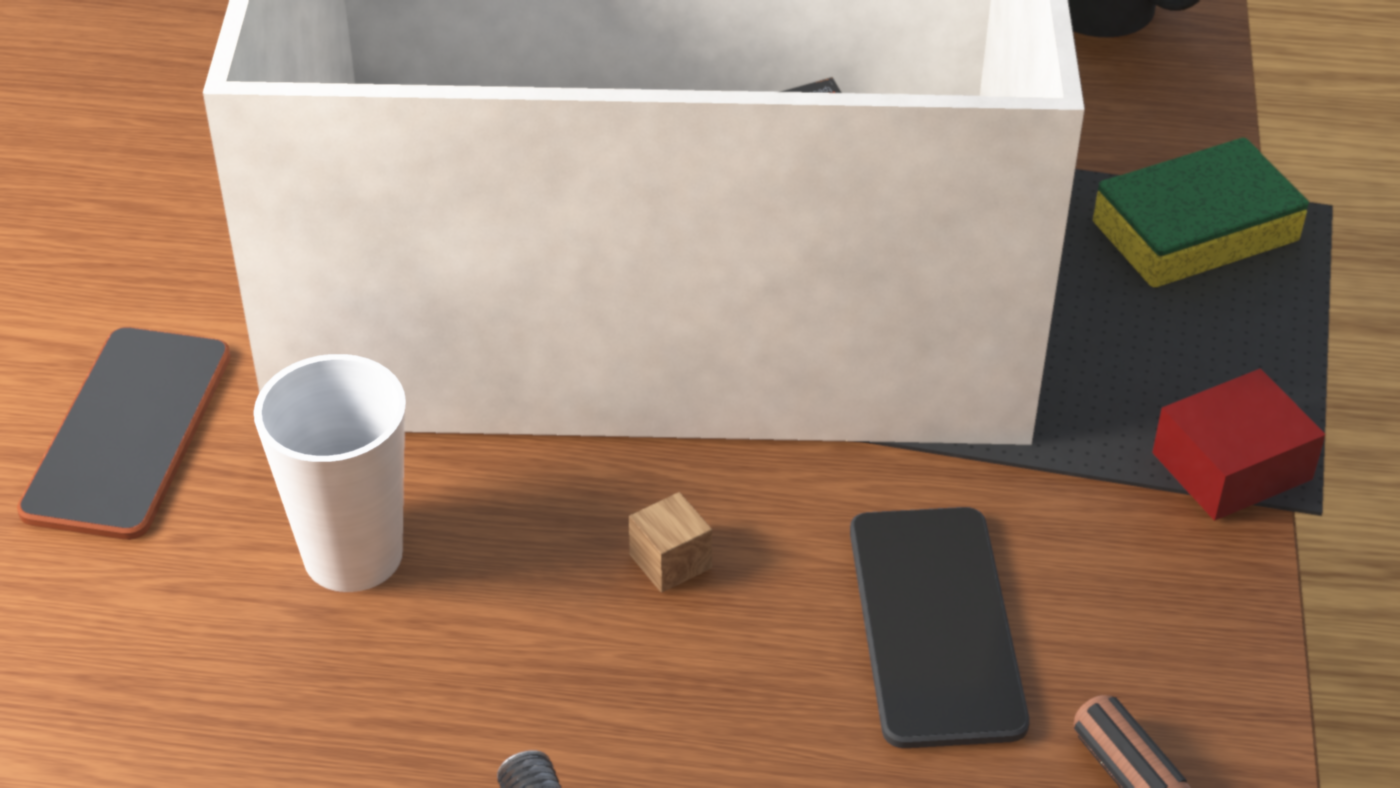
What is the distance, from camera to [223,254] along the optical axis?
128.7 centimetres

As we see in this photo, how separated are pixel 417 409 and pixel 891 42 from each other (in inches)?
15.25

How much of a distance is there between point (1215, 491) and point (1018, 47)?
257 mm

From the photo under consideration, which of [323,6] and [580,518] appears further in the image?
[323,6]

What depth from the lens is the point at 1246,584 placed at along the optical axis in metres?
1.118

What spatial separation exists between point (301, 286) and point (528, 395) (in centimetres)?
13.1

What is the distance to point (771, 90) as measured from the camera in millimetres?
1385

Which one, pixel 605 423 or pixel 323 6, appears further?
pixel 323 6

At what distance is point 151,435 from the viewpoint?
117.5 cm

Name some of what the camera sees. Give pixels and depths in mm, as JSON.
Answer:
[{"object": "cup", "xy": [344, 489], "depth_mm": 1048}, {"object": "block", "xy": [1238, 444], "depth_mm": 1135}]

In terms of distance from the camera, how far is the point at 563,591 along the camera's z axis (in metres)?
1.113

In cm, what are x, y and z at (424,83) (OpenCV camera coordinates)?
(-16.9, -19.0, 138.8)

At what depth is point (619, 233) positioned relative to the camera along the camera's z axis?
3.557 feet

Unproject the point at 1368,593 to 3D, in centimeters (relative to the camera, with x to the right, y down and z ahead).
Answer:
(68.7, 20.5, 232.7)

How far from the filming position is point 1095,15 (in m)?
1.425

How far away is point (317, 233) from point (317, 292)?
0.039 metres

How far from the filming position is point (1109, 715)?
1031 millimetres
